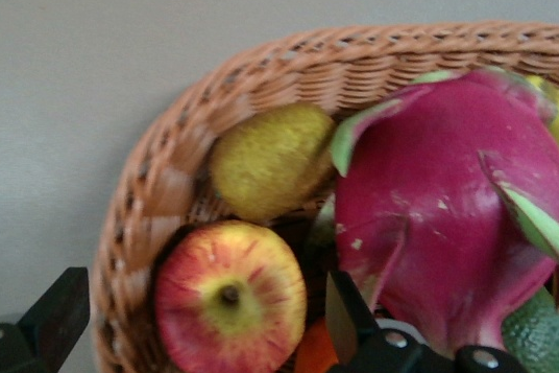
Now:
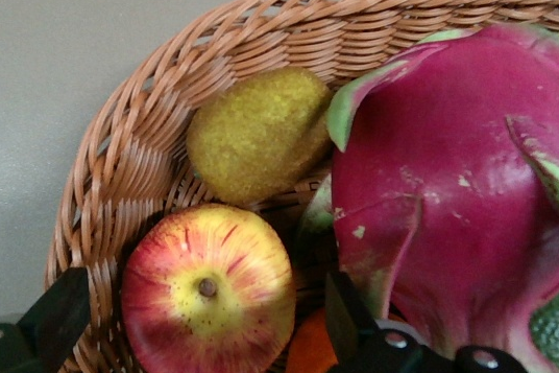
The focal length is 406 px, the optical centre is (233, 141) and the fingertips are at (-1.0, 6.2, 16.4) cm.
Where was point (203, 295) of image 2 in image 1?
[228, 300]
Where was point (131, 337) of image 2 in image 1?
[166, 336]
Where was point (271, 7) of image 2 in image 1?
[289, 52]
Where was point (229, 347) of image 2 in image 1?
[251, 345]
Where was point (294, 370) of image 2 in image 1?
[303, 368]
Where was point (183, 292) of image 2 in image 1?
[210, 297]
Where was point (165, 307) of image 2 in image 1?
[195, 310]
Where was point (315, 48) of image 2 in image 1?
[324, 85]
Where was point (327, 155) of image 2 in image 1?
[332, 178]
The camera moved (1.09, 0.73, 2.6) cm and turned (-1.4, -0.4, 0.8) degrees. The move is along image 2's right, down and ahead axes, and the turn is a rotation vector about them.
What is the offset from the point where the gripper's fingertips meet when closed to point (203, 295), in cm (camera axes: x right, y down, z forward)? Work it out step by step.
Match in image 1: (228, 300)
Lens distortion: small
With the camera's turn undone = (228, 300) rotated by (1.4, 0.4, -0.8) degrees = (233, 289)
Parallax in x = 233 - 203 = 30 px
Pixels from centre = 233 - 233 = 0 px
Depth = (focal length * move right - pixels from centre * move ahead) / parallax = (406 * 1.09 - 0 * 2.6) / 30 = (442.54 - 0) / 30 = 442.54 / 30 = 14.8 cm
Right of the camera = (x - centre x) * depth / focal length = (203 - 233) * 14.8 / 406 = -1.1 cm
Down from the camera = (y - centre y) * depth / focal length = (295 - 141) * 14.8 / 406 = 5.6 cm
Offset = (right, down, depth) - fingertips = (-1.1, 5.6, 14.8) - (-1.0, 6.2, 16.4) = (-0.1, -0.6, -1.6) cm
Is that point where the fingertips would close? yes
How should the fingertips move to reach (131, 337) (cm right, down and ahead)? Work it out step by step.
Match in image 1: (166, 336)
Lens distortion: small
With the camera's turn undone = (166, 336) rotated by (1.4, 0.4, -0.8) degrees = (172, 325)
Parallax in x = 172 - 131 = 41 px
Pixels from centre = 172 - 233 = -61 px
Depth = (focal length * move right - pixels from centre * move ahead) / parallax = (406 * 1.09 - (-61) * 2.6) / 41 = (442.54 - (-158.6)) / 41 = 601.14 / 41 = 14.7 cm
Right of the camera = (x - centre x) * depth / focal length = (131 - 233) * 14.7 / 406 = -3.7 cm
Down from the camera = (y - centre y) * depth / focal length = (337 - 141) * 14.7 / 406 = 7.1 cm
Offset = (right, down, depth) - fingertips = (-3.7, 7.1, 14.7) - (-1.0, 6.2, 16.4) = (-2.7, 0.9, -1.7) cm
Is that point where the fingertips would close? maybe
